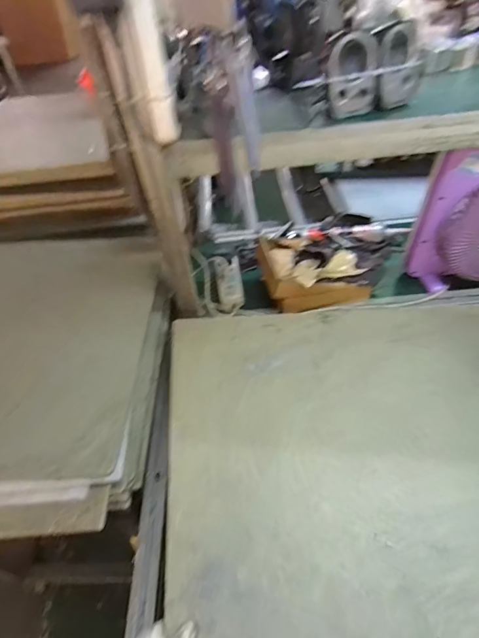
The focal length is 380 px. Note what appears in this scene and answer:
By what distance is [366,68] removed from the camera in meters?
0.598

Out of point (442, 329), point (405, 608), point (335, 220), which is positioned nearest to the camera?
point (405, 608)

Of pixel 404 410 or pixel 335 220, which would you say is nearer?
pixel 404 410

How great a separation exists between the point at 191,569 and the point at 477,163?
2.638 ft

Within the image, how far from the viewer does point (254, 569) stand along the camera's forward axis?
0.493 m

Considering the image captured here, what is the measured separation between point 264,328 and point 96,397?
1.164 ft

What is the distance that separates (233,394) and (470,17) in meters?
1.192

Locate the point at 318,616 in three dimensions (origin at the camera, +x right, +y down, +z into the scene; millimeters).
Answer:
(96, 362, 463)

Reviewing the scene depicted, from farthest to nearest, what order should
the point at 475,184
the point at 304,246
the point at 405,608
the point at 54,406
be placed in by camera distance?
1. the point at 304,246
2. the point at 475,184
3. the point at 54,406
4. the point at 405,608

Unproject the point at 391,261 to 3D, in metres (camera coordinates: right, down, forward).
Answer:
(0.387, -0.147, 0.967)

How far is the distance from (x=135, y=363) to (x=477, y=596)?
59.4cm

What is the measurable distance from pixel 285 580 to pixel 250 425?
21.5 centimetres

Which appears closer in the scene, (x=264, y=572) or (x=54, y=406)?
(x=264, y=572)

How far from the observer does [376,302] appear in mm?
865

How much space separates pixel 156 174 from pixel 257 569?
1.976ft

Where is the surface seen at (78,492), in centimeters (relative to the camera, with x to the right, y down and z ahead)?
(-23.7, 25.5, 55.9)

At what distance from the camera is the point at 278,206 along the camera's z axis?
1.458 metres

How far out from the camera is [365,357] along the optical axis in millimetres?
742

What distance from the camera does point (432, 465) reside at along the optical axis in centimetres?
59.4

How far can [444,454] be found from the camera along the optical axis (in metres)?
0.605

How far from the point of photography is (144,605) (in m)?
0.562

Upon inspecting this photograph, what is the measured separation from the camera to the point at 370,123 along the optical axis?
626 millimetres

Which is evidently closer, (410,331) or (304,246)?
(410,331)
